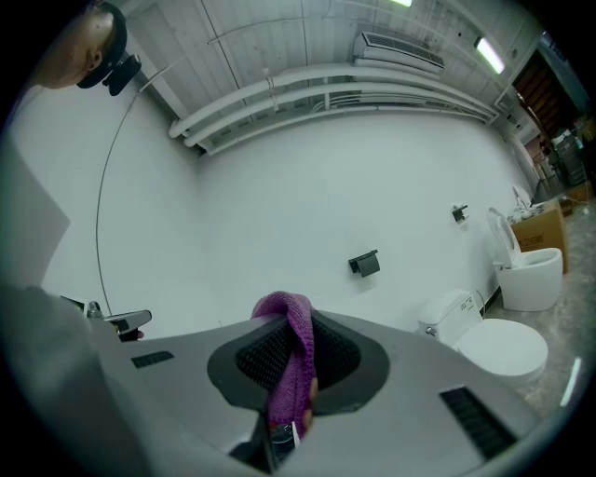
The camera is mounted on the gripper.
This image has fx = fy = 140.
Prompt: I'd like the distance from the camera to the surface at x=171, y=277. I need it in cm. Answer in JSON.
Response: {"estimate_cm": 66.3}

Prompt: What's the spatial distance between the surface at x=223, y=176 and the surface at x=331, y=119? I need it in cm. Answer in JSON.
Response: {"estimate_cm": 128.9}

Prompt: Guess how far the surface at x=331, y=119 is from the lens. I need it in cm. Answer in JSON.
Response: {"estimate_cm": 123.0}

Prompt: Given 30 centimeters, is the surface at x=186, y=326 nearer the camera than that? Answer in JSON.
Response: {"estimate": false}

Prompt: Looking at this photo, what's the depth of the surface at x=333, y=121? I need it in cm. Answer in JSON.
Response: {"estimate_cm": 122.0}

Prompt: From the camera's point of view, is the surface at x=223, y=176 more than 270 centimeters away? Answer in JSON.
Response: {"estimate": false}

